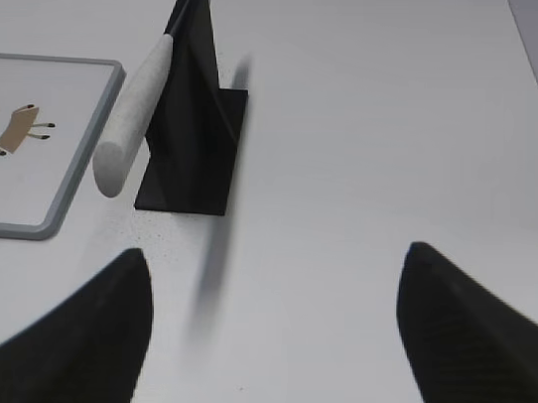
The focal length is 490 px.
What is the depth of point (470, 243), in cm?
40.4
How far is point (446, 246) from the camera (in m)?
0.403
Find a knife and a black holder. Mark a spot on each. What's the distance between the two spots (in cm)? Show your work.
Knife: at (137, 112), depth ≈ 28.6 cm
Black holder: at (197, 122), depth ≈ 40.7 cm
Gap in the image plane ≈ 1.6 cm
Depth gap = 40.7 - 28.6 = 12.1 cm
Total distance = √(gap in the image plane² + depth gap²) = √(1.6² + 12.1²) = 12.2 cm
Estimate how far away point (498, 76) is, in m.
0.532
